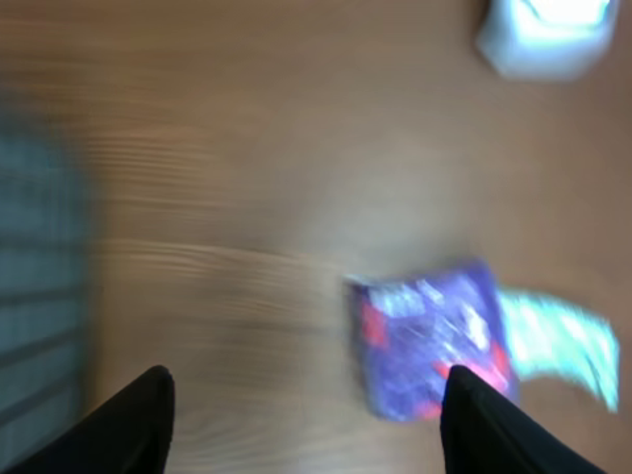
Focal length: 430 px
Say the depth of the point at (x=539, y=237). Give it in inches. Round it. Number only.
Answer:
17
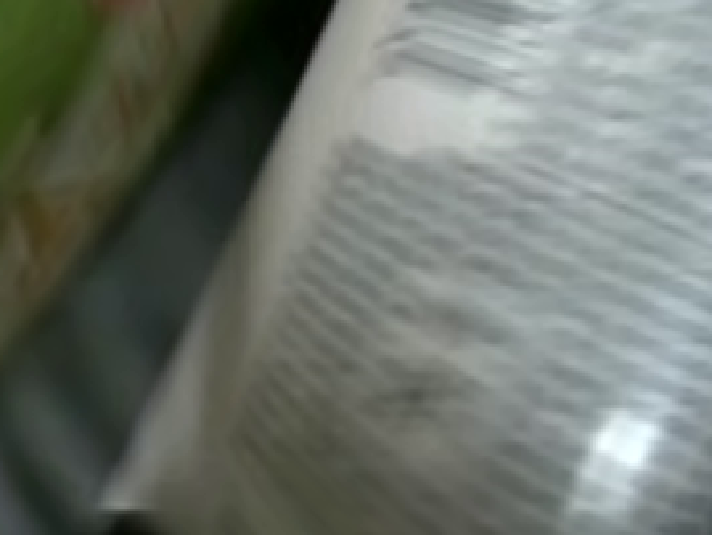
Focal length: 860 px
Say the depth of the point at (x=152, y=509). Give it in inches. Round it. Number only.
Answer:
3
